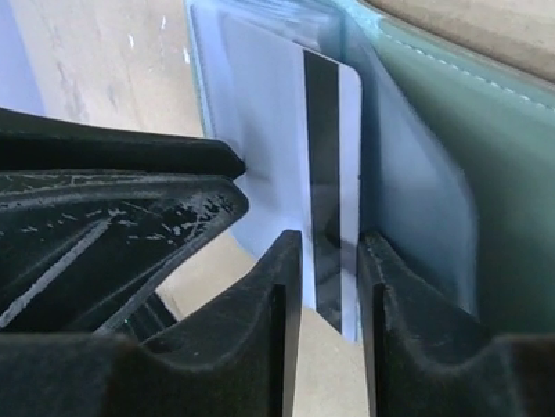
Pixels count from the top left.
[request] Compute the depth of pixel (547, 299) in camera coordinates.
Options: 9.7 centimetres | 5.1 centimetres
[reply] 9.7 centimetres
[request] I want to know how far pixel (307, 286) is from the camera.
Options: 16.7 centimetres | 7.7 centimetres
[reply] 16.7 centimetres
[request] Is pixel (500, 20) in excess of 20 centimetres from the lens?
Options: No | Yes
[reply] No
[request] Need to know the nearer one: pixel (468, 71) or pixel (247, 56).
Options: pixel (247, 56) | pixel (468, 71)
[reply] pixel (468, 71)
